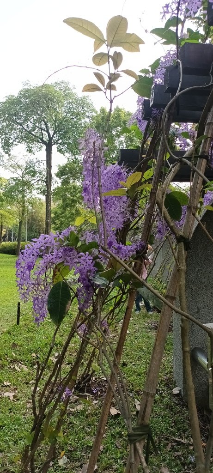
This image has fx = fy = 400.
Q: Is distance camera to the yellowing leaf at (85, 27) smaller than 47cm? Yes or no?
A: no
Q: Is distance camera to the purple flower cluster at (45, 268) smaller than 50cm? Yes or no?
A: no
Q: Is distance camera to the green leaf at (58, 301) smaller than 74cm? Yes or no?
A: no
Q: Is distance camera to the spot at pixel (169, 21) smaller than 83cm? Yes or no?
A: no
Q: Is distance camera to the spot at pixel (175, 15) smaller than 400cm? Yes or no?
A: yes
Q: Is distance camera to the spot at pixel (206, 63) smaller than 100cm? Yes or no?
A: no
